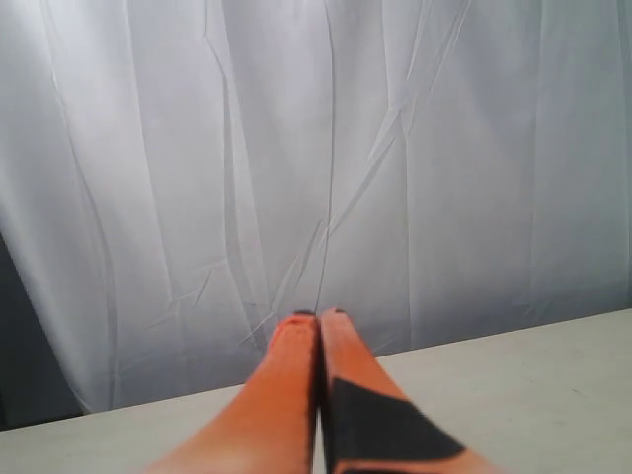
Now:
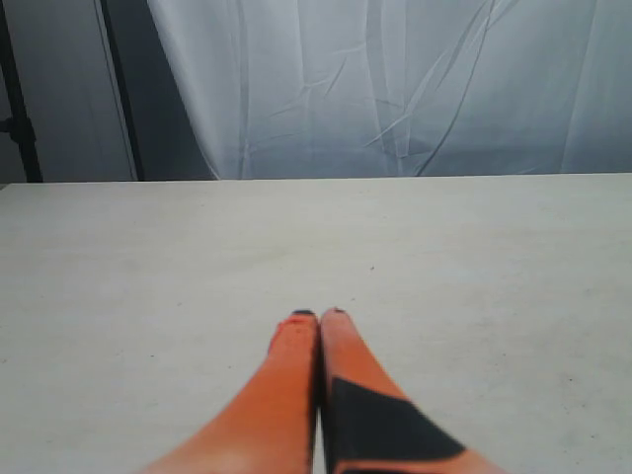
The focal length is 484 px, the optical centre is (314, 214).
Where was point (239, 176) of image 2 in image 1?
[110, 400]
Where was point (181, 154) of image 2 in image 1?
[44, 368]
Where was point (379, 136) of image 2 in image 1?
[250, 334]
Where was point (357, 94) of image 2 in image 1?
[225, 300]
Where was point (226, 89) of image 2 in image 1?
[93, 315]
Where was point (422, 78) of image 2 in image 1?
[281, 280]
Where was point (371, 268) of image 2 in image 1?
out of view
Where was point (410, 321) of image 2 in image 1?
out of view
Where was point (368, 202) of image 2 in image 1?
hidden
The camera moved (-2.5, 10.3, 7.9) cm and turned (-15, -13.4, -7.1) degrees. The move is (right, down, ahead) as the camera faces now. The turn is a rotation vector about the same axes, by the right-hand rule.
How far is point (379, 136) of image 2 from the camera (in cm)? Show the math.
In image 1: (250, 334)
Lens distortion: small
Corrected for the turn = (250, 334) rotated by (15, 13.4, 7.1) degrees = (358, 203)
Parallax in y = 203 - 136 = 67 px
Pixels from centre = 203 - 214 = -11 px
Depth = (focal length × move down - pixels from centre × move ahead) / parallax = (484 × 10.3 - (-11) × 7.9) / 67 = (4985.2 - (-86.9)) / 67 = 5072.1 / 67 = 75.7 cm
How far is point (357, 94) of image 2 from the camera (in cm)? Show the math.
In image 1: (225, 300)
Lens distortion: small
Corrected for the turn = (225, 300) rotated by (15, 13.4, 7.1) degrees = (338, 167)
Parallax in y = 167 - 94 = 73 px
Pixels from centre = 167 - 214 = -47 px
Depth = (focal length × move down - pixels from centre × move ahead) / parallax = (484 × 10.3 - (-47) × 7.9) / 73 = (4985.2 - (-371.3)) / 73 = 5356.5 / 73 = 73.4 cm
